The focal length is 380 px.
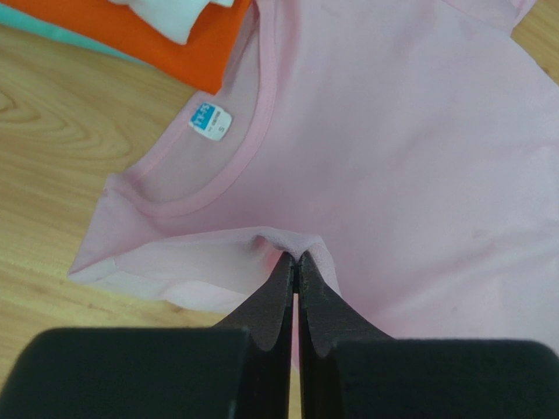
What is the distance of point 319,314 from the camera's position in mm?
85

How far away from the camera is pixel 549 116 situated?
1.133 feet

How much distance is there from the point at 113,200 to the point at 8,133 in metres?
0.093

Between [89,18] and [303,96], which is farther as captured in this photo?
[303,96]

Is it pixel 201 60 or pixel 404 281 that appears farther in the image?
pixel 404 281

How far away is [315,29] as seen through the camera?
308 millimetres

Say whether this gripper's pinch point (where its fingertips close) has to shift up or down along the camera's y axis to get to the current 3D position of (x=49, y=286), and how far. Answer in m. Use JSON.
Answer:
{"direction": "down", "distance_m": 0.039}

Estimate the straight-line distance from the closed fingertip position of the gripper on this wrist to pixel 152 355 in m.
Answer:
0.119

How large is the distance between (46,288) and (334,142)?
25.6cm

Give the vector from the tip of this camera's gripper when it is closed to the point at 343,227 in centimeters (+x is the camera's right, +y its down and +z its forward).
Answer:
(4.9, -0.4, 17.7)

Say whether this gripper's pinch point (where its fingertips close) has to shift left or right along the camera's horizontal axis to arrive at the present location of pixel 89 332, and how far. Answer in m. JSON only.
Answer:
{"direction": "left", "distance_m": 0.024}

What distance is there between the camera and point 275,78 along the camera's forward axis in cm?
30.7

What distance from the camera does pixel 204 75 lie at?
26.4 centimetres

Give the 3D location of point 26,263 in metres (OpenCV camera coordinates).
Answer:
(-0.192, 0.041, 0.295)

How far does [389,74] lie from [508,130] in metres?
0.127

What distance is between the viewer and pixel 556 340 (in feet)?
1.173

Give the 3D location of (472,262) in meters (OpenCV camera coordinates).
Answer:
(0.179, 0.050, 0.341)

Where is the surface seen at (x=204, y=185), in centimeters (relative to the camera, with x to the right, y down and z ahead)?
(-6.0, -1.9, 30.8)

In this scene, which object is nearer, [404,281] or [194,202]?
[194,202]

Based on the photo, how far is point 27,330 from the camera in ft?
0.975

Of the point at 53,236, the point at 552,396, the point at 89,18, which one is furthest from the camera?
the point at 53,236

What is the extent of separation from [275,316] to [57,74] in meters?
0.292

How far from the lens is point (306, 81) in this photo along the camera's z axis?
0.312 m

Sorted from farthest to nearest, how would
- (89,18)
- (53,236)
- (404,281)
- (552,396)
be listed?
(404,281), (53,236), (89,18), (552,396)

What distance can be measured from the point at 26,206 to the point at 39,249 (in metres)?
0.034

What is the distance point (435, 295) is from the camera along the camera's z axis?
337mm

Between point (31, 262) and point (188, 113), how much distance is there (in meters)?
0.166
